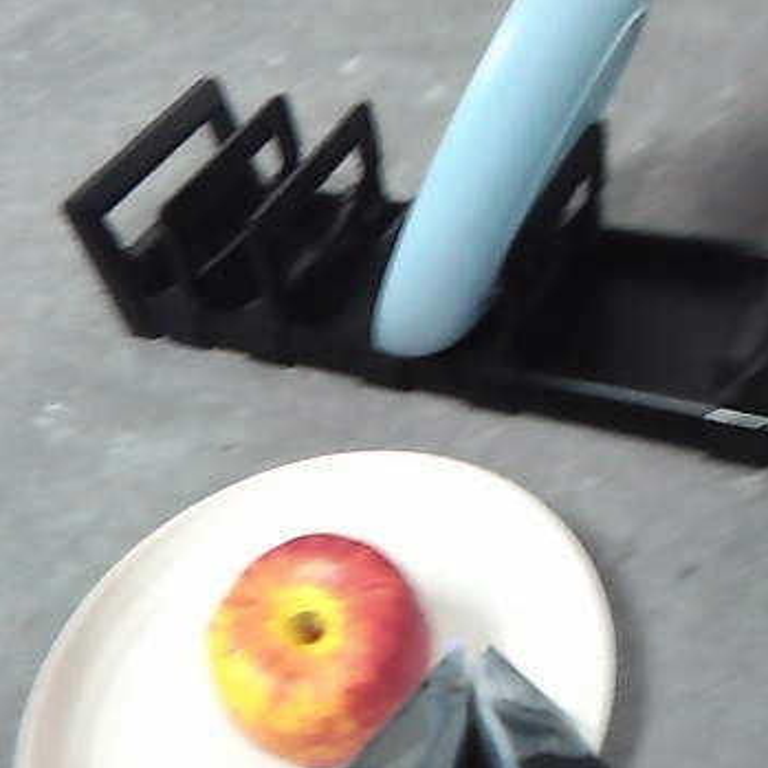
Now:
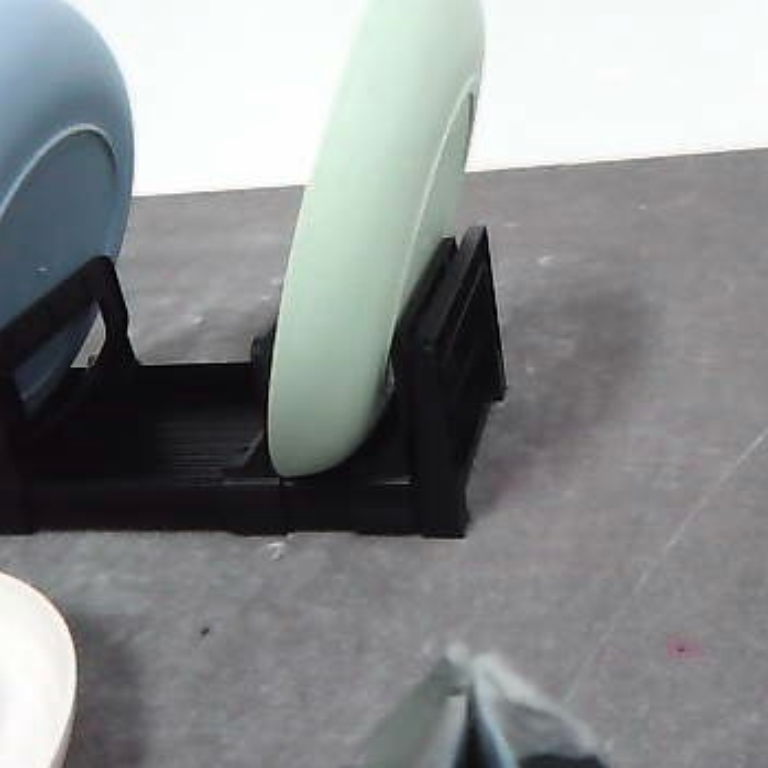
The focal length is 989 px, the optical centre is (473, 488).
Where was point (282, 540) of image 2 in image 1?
[758, 474]
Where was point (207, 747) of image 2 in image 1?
[704, 703]
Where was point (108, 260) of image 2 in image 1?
[599, 128]
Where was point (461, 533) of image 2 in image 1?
out of view
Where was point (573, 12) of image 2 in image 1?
out of view
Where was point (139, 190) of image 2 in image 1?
out of view
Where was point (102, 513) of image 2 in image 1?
[582, 412]
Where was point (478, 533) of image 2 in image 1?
out of view
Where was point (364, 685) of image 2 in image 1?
out of view
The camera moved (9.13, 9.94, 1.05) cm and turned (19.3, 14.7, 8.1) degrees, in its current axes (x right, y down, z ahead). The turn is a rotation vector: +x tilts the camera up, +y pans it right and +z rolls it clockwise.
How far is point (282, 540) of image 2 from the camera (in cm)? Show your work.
In image 1: (758, 474)
Lens distortion: small
Corrected for the turn = (758, 474) rotated by (-19.3, -14.7, -8.1) degrees = (521, 790)
Shift in y = 790 - 540 = 250 px
Pixels from centre = 790 - 488 = 302 px
Depth = (focal length * move down - pixels from centre * move ahead) / shift = (989 * 9.94 - 302 * 1.05) / 250 = (9830.66 - 317.1) / 250 = 9513.56 / 250 = 38.1 cm
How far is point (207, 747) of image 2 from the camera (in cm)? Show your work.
In image 1: (704, 703)
Lens distortion: small
Corrected for the turn = (704, 703) rotated by (-19.3, -14.7, -8.1) degrees = (514, 1059)
Shift in y = 1059 - 747 = 312 px
Pixels from centre = 1059 - 488 = 571 px
Depth = (focal length * move down - pixels from centre * move ahead) / shift = (989 * 9.94 - 571 * 1.05) / 312 = (9830.66 - 599.55) / 312 = 9231.11 / 312 = 29.6 cm
